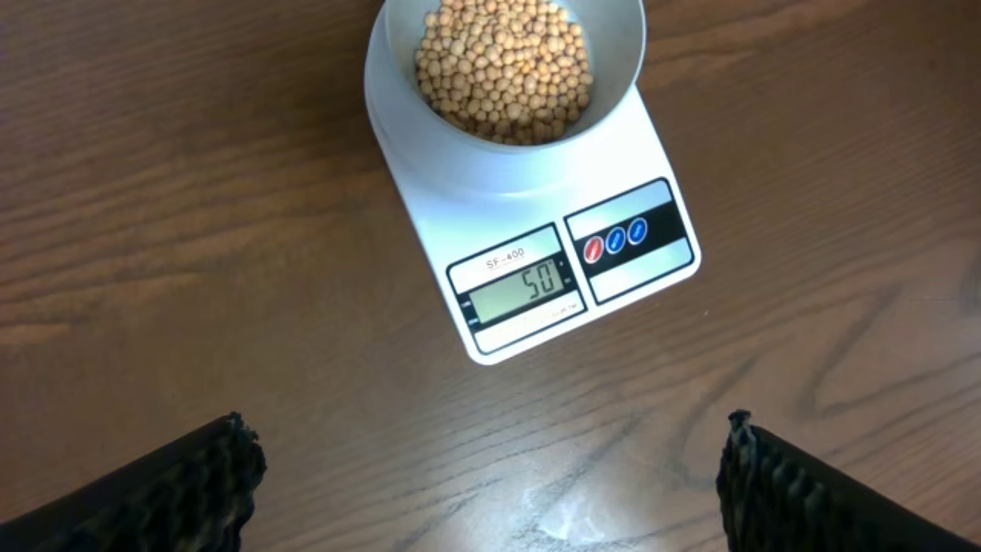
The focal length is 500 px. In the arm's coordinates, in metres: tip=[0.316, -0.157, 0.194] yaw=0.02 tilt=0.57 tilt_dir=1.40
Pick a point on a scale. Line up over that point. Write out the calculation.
Scale: pixel (557, 238)
Where the gripper would land: (452, 367)
Error right in the image ≈ 0.058 m
Error up in the image ≈ 0.075 m
Image right, in the arm's axes = (cos(yaw), sin(yaw)) = (cos(0.02), sin(0.02)) = (1.000, 0.020)
Image up, in the arm's axes = (-sin(yaw), cos(yaw)) = (-0.020, 1.000)
Move = error right × image right + error up × image up = 0.058 × (1.000, 0.020) + 0.075 × (-0.020, 1.000) = (0.057, 0.076) m
Target = tip + move = (0.316, -0.157) + (0.057, 0.076) = (0.373, -0.081) m
Distance to move = √(0.057² + 0.076²) = 0.095 m
Lined up already (within 0.02 m)? 0.095 ≥ 0.02, so no
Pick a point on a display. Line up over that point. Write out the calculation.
Display: pixel (532, 282)
Where the gripper would land: (452, 367)
Error right in the image ≈ 0.044 m
Error up in the image ≈ 0.049 m
Image right, in the arm's axes = (cos(yaw), sin(yaw)) = (cos(0.02), sin(0.02)) = (1.000, 0.020)
Image up, in the arm's axes = (-sin(yaw), cos(yaw)) = (-0.020, 1.000)
Move = error right × image right + error up × image up = 0.044 × (1.000, 0.020) + 0.049 × (-0.020, 1.000) = (0.043, 0.050) m
Target = tip + move = (0.316, -0.157) + (0.043, 0.050) = (0.359, -0.107) m
Distance to move = √(0.043² + 0.050²) = 0.066 m
Lined up already (within 0.02 m)? 0.066 ≥ 0.02, so no
